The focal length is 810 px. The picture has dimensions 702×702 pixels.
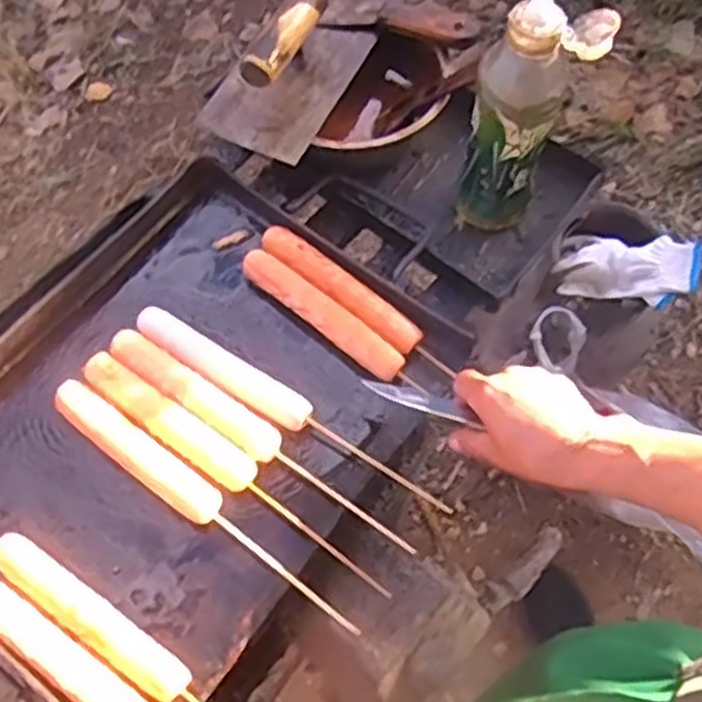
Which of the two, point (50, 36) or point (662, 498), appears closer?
point (662, 498)

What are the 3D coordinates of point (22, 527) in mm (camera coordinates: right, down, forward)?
(-243, 131, 603)

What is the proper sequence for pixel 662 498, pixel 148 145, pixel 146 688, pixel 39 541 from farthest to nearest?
pixel 148 145 → pixel 39 541 → pixel 146 688 → pixel 662 498

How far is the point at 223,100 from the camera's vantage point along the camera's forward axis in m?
0.717

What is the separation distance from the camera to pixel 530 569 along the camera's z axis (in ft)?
2.305

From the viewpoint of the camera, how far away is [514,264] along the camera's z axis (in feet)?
2.394

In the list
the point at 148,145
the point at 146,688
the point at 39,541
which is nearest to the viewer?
the point at 146,688

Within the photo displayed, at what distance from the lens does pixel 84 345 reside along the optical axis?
0.660 meters

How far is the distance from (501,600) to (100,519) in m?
0.333

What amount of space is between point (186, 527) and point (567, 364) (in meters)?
0.618

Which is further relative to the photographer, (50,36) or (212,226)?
(50,36)

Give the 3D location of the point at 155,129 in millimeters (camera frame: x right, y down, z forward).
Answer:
(-380, -430, 1577)

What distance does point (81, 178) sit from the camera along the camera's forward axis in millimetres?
1534

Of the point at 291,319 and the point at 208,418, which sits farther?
the point at 291,319

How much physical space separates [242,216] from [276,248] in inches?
2.31

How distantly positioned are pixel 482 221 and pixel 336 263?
6.07 inches

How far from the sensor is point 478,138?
674 mm

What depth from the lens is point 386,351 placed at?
0.652 meters

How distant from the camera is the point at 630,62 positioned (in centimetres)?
165.5

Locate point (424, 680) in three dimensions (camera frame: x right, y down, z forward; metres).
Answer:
(0.055, 0.247, 0.611)

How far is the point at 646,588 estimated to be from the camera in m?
1.248

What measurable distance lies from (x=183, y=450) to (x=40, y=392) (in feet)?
0.437

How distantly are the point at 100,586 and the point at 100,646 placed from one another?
0.050 meters
